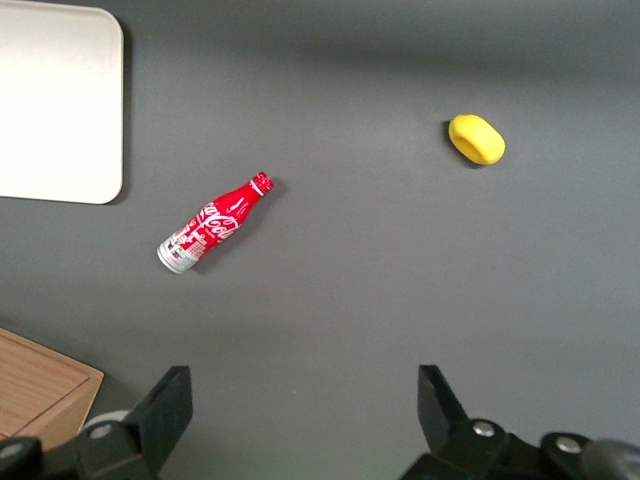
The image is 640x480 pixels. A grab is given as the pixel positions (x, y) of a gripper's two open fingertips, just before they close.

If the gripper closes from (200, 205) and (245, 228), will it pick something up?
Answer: Yes

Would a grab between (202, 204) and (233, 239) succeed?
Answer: Yes

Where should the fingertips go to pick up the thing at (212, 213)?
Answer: [[202, 202], [234, 241]]

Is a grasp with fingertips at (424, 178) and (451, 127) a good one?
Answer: No

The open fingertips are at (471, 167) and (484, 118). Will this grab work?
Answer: Yes

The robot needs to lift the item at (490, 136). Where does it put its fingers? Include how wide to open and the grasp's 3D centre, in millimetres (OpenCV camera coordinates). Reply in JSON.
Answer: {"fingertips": [[466, 166], [481, 114]], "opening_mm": 77, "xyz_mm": [220, -146, 564]}

